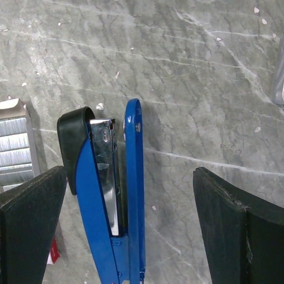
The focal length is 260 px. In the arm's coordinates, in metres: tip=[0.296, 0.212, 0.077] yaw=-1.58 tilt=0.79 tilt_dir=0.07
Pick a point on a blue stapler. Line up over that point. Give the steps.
Blue stapler: at (99, 177)
Where the gripper would land: (134, 163)
Offset right in the image ≈ -0.028 m
Offset up in the image ≈ -0.014 m
Image right, in the arm's axes = (cos(yaw), sin(yaw)) = (cos(-1.58), sin(-1.58)) = (-0.009, -1.000)
Image up, in the arm's axes = (-sin(yaw), cos(yaw)) = (1.000, -0.009)
Move = offset right · image right + offset up · image up = -0.028 · (-0.009, -1.000) + (-0.014) · (1.000, -0.009) = (-0.014, 0.028) m
Goal = tip + move = (0.296, 0.212) + (-0.014, 0.028) = (0.282, 0.240) m
Length of the move = √((-0.014)² + 0.028²) = 0.031 m
Lined up to begin with (within 0.02 m)? 0.031 ≥ 0.02, so no
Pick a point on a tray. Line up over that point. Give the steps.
Tray: at (11, 148)
Where the gripper would land: (134, 163)
Offset right in the image ≈ -0.107 m
Offset up in the image ≈ 0.007 m
Image right, in the arm's axes = (cos(yaw), sin(yaw)) = (cos(-1.58), sin(-1.58)) = (-0.009, -1.000)
Image up, in the arm's axes = (-sin(yaw), cos(yaw)) = (1.000, -0.009)
Move = offset right · image right + offset up · image up = -0.107 · (-0.009, -1.000) + 0.007 · (1.000, -0.009) = (0.008, 0.107) m
Goal = tip + move = (0.296, 0.212) + (0.008, 0.107) = (0.304, 0.319) m
Length of the move = √(0.008² + 0.107²) = 0.107 m
Lined up to begin with (within 0.02 m)? 0.107 ≥ 0.02, so no
